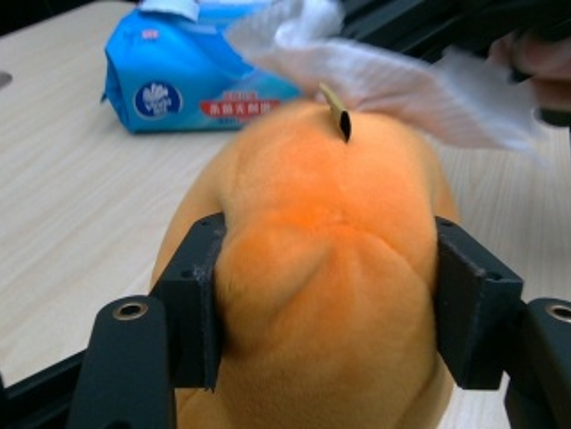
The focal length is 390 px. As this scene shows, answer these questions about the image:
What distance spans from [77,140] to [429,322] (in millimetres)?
313

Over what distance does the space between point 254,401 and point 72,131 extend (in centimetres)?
31.4

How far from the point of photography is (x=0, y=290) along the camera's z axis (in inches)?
8.27

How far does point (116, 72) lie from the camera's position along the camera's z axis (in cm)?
28.1

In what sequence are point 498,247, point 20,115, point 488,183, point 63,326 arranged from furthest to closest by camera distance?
point 20,115, point 488,183, point 498,247, point 63,326

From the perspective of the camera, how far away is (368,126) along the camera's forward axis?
95 millimetres

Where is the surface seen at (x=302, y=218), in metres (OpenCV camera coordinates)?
(0.003, 0.001, 0.075)

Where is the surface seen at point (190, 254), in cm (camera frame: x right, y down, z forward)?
(-1.9, 0.8, 7.6)

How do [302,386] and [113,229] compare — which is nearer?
[302,386]

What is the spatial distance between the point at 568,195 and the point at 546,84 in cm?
14.6

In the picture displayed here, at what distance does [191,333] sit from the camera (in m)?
0.071

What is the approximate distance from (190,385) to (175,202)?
0.650ft

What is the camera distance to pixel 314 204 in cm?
7.7

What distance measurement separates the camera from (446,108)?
11.9 cm

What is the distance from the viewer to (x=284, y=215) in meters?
0.076

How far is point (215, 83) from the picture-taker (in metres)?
0.285

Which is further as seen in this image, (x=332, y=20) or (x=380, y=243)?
(x=332, y=20)

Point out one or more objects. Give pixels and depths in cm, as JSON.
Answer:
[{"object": "stem", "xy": [338, 111], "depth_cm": 8.6}, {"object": "wipe", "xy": [407, 75], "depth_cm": 11.2}]
